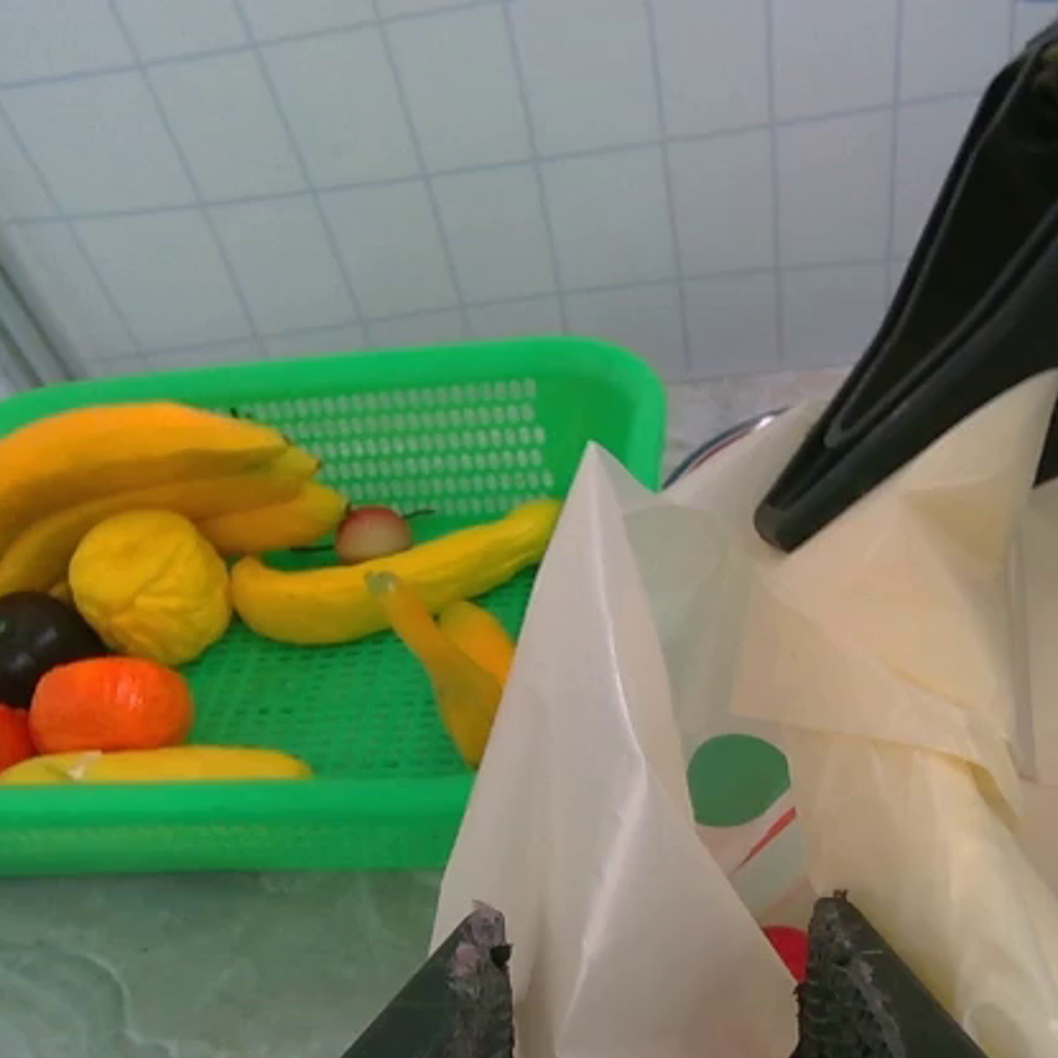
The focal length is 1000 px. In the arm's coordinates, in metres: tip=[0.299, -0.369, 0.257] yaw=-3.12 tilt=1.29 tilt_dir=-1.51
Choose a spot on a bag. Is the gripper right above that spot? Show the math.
Bag: pixel (597, 766)
Spot straight below the gripper: (664, 981)
Offset right in the picture: about -0.006 m
Offset up in the picture: about 0.018 m
Picture right, in the arm's axes = (cos(yaw), sin(yaw)) = (cos(-3.12), sin(-3.12)) = (-1.000, -0.022)
Picture up, in the arm's axes = (-sin(yaw), cos(yaw)) = (0.022, -1.000)
Move = offset right * picture right + offset up * picture up = -0.006 * (-1.000, -0.022) + 0.018 * (0.022, -1.000) = (0.006, -0.018) m
Goal = tip + move = (0.299, -0.369) + (0.006, -0.018) = (0.305, -0.387) m
Distance to move = sqrt(0.006^2 + (-0.018)^2) = 0.019 m
Lined up (within 0.02 m)? 0.019 < 0.02, so yes
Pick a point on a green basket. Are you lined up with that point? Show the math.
Green basket: pixel (215, 822)
Spot straight below the gripper: (664, 981)
Offset right in the picture: about -0.159 m
Offset up in the picture: about 0.132 m
Picture right, in the arm's axes = (cos(yaw), sin(yaw)) = (cos(-3.12), sin(-3.12)) = (-1.000, -0.022)
Picture up, in the arm's axes = (-sin(yaw), cos(yaw)) = (0.022, -1.000)
Move = offset right * picture right + offset up * picture up = -0.159 * (-1.000, -0.022) + 0.132 * (0.022, -1.000) = (0.162, -0.129) m
Goal = tip + move = (0.299, -0.369) + (0.162, -0.129) = (0.461, -0.498) m
Distance to move = sqrt(0.162^2 + (-0.129)^2) = 0.207 m
Lined up (within 0.02 m)? 0.207 >= 0.02, so no
